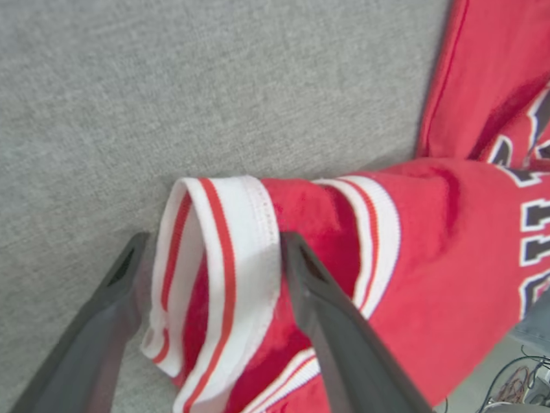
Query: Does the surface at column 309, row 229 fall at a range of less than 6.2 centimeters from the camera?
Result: no
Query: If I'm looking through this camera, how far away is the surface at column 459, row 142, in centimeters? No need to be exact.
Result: 17
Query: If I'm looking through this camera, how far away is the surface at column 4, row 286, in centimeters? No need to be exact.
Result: 8
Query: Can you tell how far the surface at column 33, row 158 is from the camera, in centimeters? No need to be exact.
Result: 8
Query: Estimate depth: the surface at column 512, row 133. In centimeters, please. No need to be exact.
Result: 19
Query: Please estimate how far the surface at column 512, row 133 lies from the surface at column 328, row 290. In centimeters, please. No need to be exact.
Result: 16
